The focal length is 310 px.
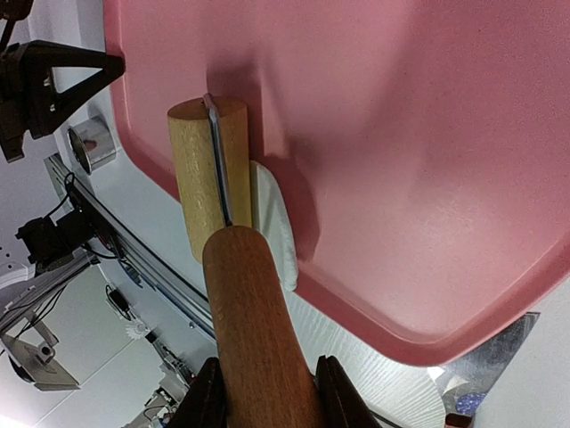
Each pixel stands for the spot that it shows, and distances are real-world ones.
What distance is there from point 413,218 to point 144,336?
883 millimetres

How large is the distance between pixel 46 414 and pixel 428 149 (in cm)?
205.1

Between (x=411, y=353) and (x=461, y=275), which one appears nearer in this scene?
(x=461, y=275)

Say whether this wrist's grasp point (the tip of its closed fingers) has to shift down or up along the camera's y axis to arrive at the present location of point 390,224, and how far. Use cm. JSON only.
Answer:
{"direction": "up", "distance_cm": 4.7}

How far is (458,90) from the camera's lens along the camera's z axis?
0.087m

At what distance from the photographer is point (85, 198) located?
18.79 inches

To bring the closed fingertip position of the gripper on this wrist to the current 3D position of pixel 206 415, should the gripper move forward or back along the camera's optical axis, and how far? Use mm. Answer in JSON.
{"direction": "back", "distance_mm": 32}

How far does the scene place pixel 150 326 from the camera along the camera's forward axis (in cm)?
76.1

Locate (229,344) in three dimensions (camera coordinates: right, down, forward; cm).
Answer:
(-1.5, 4.0, 8.9)

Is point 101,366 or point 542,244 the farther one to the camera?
point 101,366

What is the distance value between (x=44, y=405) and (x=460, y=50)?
2021mm

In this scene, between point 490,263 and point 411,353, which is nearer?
point 490,263

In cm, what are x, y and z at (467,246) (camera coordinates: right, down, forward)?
(8.2, 1.4, 11.6)

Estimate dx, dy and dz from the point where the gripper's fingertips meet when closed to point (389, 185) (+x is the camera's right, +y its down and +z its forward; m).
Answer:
(0.045, -0.063, 0.031)

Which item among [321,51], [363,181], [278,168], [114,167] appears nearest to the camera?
[321,51]

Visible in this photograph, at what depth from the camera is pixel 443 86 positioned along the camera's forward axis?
0.090 meters

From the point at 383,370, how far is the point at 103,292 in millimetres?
1574

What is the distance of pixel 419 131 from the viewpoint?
0.105 m

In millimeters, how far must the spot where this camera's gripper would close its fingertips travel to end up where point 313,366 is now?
215

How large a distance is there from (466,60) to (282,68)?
7.7cm

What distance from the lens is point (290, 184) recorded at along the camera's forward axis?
16.1 cm

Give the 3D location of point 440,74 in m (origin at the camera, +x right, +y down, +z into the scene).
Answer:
(0.056, -0.048, 0.088)

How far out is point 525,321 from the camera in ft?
0.368

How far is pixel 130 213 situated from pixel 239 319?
340 mm

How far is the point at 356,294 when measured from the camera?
17.7cm

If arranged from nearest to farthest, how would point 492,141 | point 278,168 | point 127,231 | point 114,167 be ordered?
point 492,141, point 278,168, point 114,167, point 127,231

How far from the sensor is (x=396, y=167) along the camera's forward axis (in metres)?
0.119
